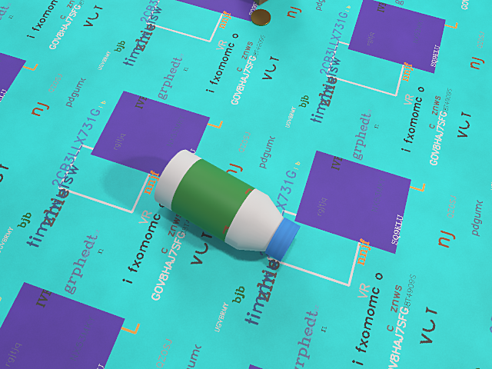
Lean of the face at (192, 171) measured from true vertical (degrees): 79
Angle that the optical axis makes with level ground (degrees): 68
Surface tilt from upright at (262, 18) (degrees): 90
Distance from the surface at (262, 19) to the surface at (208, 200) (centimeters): 21
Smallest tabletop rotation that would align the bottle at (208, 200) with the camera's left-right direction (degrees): 31
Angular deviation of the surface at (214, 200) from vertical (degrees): 74
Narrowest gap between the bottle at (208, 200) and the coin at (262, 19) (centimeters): 16
